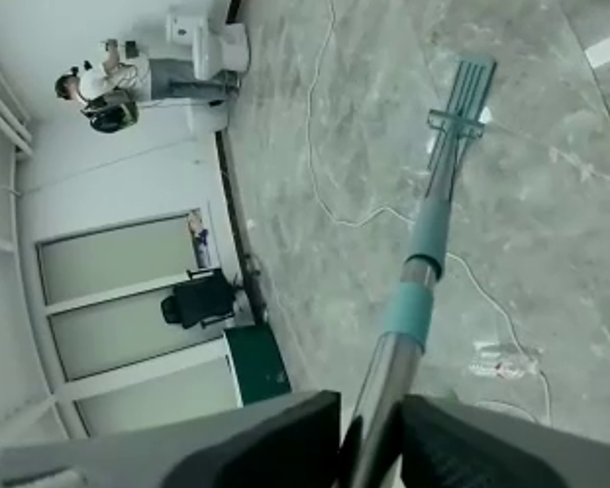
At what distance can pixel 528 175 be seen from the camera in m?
0.54

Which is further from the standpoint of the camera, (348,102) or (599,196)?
(348,102)

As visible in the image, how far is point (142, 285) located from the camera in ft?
11.39

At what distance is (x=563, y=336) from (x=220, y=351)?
370.8 centimetres

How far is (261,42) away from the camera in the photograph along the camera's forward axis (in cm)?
199.2

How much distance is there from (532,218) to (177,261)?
377.1cm

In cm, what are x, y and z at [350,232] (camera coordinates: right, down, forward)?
(20.2, -5.4, 133.2)

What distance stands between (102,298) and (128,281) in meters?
0.36

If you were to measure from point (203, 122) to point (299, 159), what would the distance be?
6.539 ft

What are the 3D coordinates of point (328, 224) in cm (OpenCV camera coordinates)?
(11.8, -10.1, 152.2)

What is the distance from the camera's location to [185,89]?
2499mm

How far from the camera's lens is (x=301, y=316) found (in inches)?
89.85

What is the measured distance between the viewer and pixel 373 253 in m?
1.20

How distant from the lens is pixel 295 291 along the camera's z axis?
2.26 metres

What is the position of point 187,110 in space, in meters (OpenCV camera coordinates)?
(-1.313, -1.430, 3.094)

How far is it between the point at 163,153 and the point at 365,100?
3.33 m

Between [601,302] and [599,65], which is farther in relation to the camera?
[601,302]

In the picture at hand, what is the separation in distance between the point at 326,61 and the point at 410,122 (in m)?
0.65

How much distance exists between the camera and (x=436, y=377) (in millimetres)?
962

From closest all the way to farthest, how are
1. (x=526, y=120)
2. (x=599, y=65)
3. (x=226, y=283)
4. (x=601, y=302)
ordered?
(x=599, y=65) < (x=601, y=302) < (x=526, y=120) < (x=226, y=283)

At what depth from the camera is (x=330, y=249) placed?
1.56m

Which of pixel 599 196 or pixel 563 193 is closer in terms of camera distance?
pixel 599 196

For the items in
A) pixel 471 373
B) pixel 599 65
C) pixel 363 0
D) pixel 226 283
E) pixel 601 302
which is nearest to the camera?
pixel 599 65
